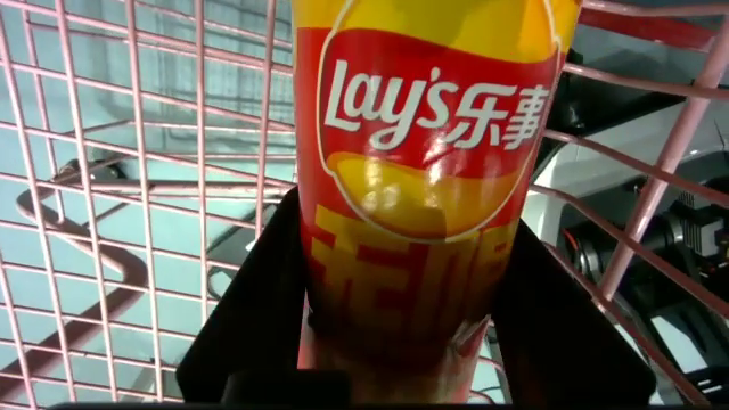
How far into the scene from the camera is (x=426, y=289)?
0.07 meters

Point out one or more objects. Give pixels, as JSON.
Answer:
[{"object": "chip can", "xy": [427, 170]}]

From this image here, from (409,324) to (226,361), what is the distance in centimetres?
3.2

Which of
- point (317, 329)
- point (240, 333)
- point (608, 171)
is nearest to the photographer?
point (240, 333)

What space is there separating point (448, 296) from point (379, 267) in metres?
0.01

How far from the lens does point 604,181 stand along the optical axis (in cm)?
57.0

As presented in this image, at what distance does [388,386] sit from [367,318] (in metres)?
0.02

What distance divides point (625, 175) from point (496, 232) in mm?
630

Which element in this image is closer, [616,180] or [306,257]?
[306,257]

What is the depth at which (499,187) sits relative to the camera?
0.198 feet

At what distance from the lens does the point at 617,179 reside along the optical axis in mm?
571

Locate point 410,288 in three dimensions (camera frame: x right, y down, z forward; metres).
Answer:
(0.008, 0.014, 0.065)

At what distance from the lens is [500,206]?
0.205ft

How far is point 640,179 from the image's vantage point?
0.57 metres

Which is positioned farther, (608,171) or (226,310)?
(608,171)

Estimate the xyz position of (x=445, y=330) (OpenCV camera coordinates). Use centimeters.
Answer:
(1.5, 2.3, 7.1)

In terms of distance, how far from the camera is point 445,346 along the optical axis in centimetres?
7.3

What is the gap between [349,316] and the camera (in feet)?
0.23
